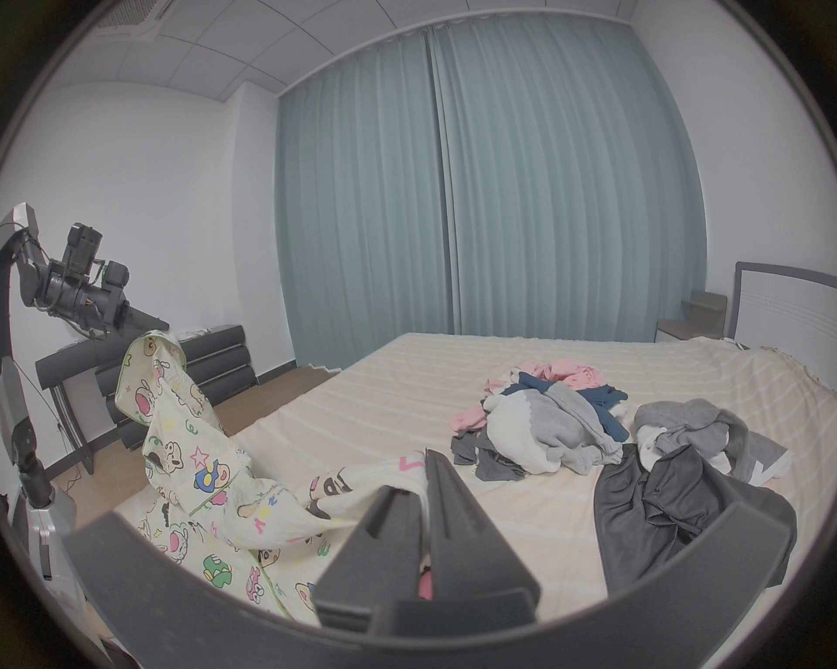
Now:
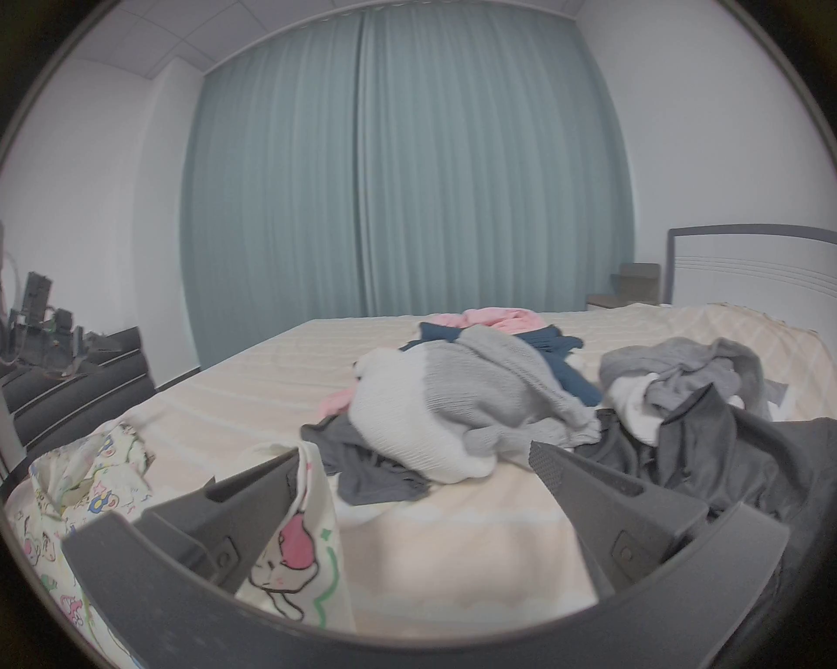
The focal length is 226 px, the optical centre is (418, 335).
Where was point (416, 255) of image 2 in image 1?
[499, 279]
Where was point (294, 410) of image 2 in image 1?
[431, 422]
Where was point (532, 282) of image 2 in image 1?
[605, 307]
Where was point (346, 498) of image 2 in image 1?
[480, 477]
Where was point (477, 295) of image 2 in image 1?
[554, 315]
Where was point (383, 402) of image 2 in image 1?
[507, 430]
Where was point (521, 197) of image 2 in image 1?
[599, 224]
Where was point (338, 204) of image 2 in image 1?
[429, 229]
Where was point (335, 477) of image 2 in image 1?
[474, 466]
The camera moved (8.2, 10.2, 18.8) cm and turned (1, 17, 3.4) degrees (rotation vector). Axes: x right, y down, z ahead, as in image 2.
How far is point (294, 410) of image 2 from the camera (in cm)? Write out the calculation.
Match in image 1: (431, 422)
Lens distortion: too large to triangulate
Depth ≈ 31.1 cm
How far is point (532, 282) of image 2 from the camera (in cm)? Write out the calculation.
Match in image 1: (605, 307)
Lens distortion: too large to triangulate
Depth ≈ 119.4 cm
